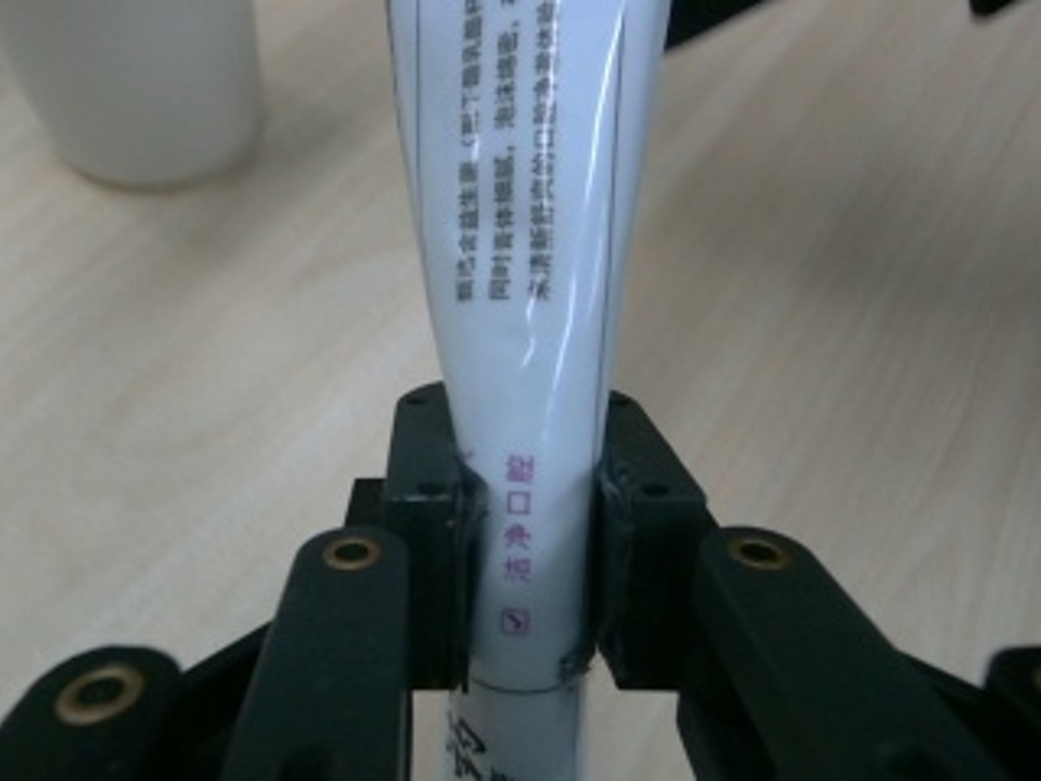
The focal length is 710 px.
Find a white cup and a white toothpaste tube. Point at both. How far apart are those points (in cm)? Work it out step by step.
White cup: at (138, 69), depth ≈ 18.1 cm
White toothpaste tube: at (525, 73), depth ≈ 7.0 cm
Difference across the image ≈ 10.2 cm
Depth difference = 18.1 − 7.0 = 11.1 cm
Distance = √(difference across the image² + depth difference²) = √(10.2² + 11.1²) = 15.1 cm
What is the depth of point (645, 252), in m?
0.238
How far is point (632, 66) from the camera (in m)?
0.071
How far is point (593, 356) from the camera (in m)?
0.078
